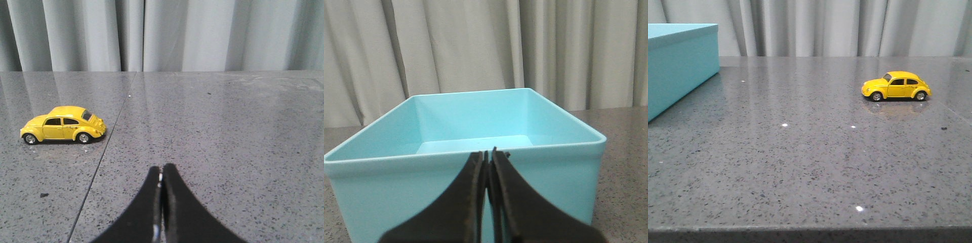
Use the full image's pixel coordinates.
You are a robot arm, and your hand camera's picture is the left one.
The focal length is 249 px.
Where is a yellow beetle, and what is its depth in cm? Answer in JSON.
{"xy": [63, 125], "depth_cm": 31.9}
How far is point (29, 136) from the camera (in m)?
0.323
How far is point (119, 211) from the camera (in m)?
0.220
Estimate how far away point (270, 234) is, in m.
0.198
